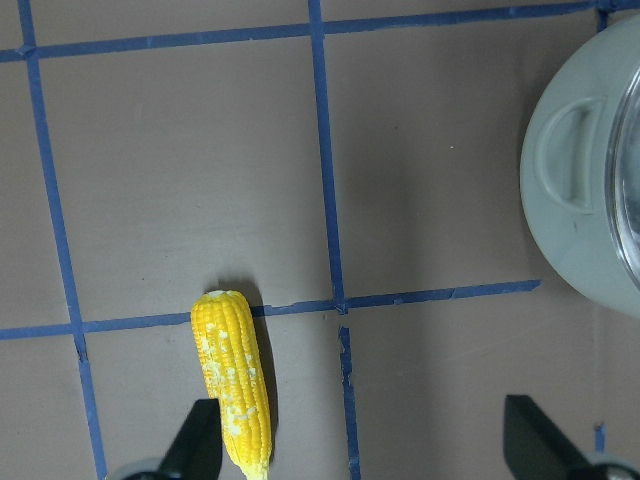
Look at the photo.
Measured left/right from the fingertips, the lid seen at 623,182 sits 16.9 cm to the right.
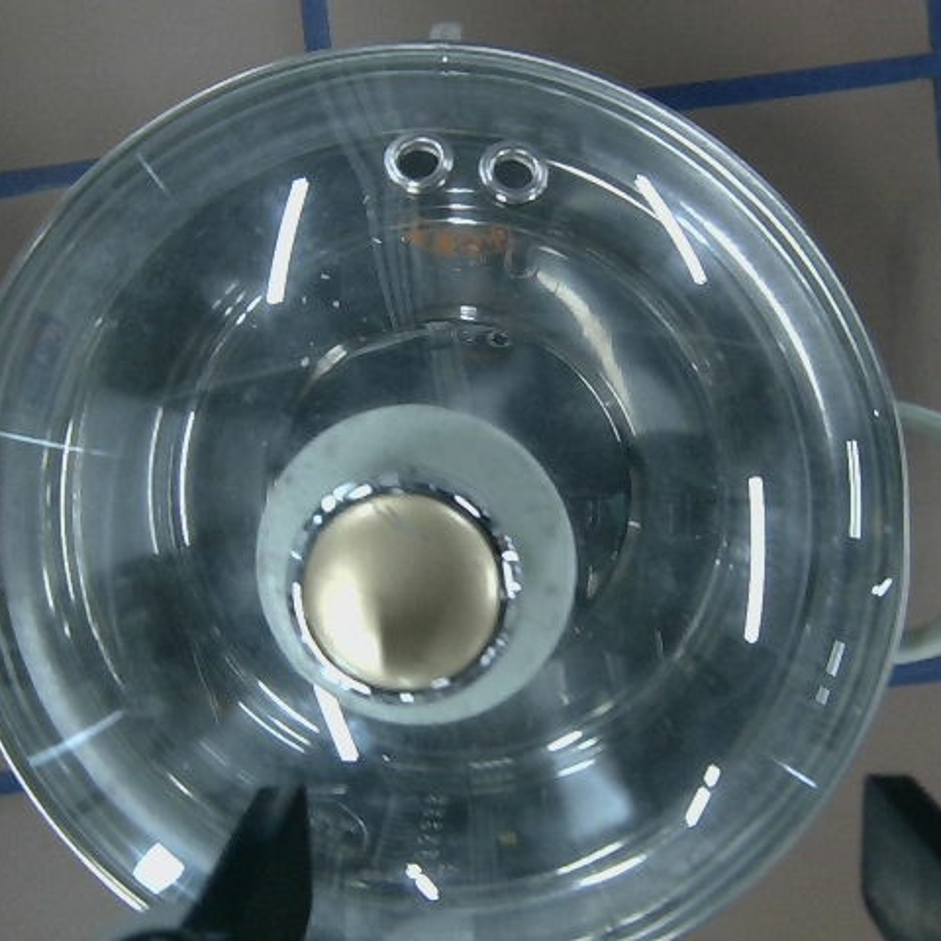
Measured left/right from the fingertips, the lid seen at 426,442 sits 3.0 cm to the left.
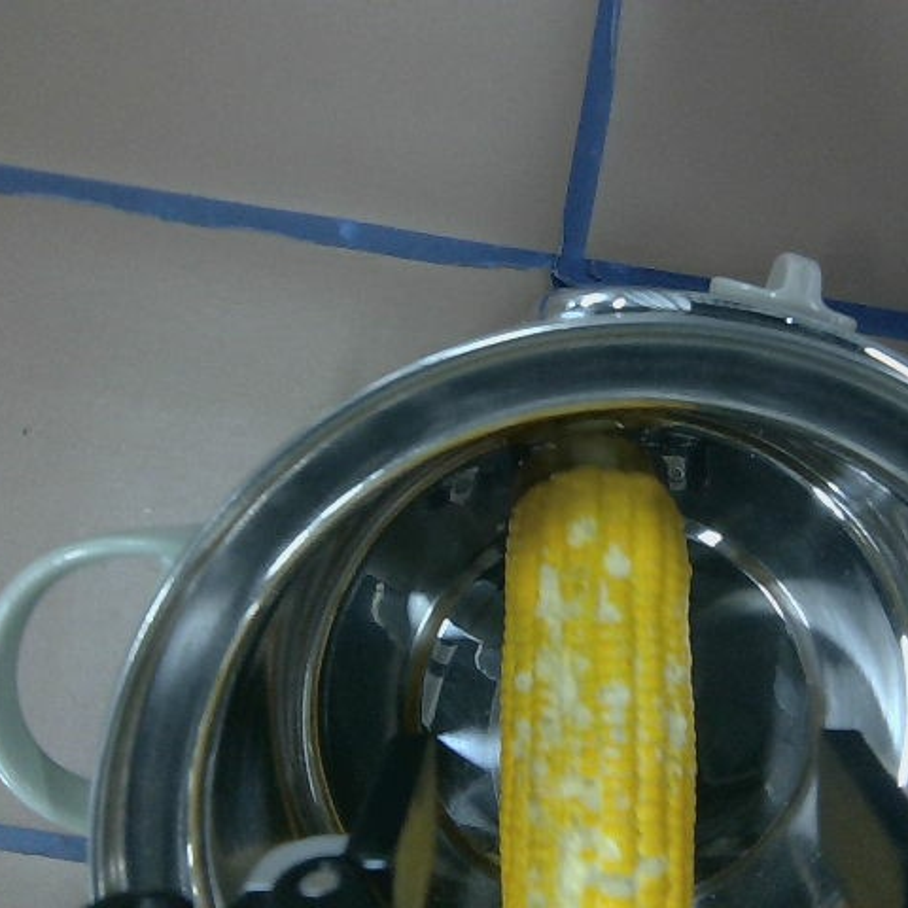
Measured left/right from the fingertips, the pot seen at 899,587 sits 8.4 cm to the right.
